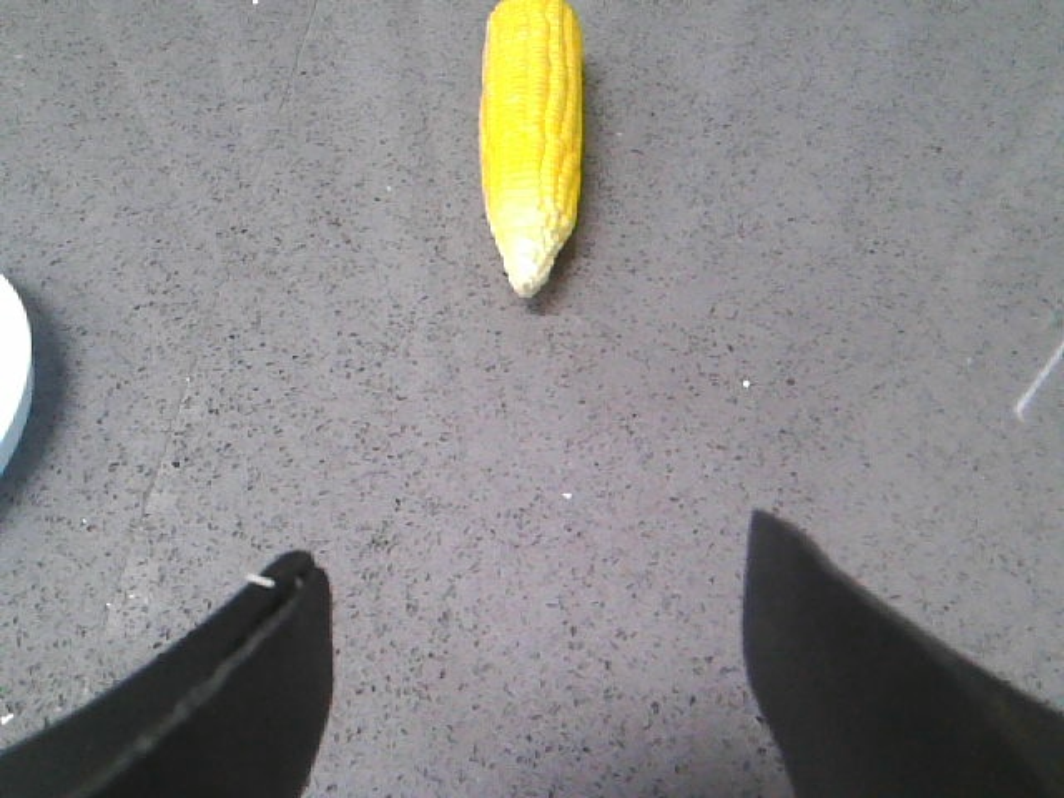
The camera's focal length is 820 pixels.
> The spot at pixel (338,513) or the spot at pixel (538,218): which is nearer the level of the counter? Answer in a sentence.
The spot at pixel (338,513) is lower.
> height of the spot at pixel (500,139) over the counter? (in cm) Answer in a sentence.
Its height is 3.9 centimetres.
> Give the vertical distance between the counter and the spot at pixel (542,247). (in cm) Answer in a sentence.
It's 2.8 centimetres up.
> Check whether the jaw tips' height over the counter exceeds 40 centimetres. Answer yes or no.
no
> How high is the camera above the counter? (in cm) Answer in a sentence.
The camera is at 25.9 centimetres.
